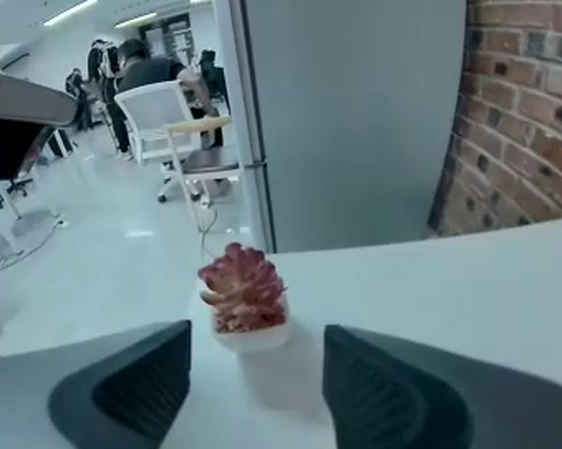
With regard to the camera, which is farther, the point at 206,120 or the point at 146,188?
the point at 146,188

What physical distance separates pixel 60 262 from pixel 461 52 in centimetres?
221.6

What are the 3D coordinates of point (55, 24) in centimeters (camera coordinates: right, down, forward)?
(-397.1, -350.3, 255.6)

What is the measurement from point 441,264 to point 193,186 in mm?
1885

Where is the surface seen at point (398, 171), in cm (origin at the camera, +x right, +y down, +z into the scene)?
(31.7, -13.7, 63.0)

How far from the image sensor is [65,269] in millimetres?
1287

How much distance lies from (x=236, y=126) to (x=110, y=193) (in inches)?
84.76

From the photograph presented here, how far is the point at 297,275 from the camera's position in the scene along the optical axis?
268mm

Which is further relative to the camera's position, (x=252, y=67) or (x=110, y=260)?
(x=110, y=260)

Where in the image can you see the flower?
(242,294)

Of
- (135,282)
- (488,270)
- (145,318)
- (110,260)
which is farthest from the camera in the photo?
(110,260)

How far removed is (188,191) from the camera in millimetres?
1457

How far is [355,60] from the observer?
1.482 ft

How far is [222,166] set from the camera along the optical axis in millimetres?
1428

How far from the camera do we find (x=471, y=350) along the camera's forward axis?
0.175 meters

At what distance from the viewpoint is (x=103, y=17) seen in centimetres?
274.7

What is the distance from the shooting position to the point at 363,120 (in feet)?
1.764

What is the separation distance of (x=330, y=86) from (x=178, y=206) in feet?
5.201
